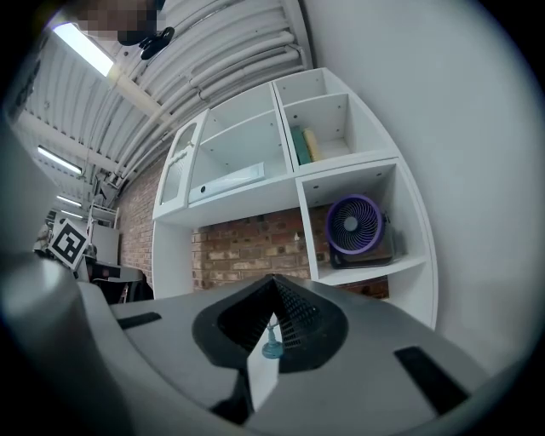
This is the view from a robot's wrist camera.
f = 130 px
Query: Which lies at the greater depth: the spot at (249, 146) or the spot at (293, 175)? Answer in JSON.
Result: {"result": "spot at (249, 146)"}
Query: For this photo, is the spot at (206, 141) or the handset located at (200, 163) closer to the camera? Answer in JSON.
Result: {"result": null}
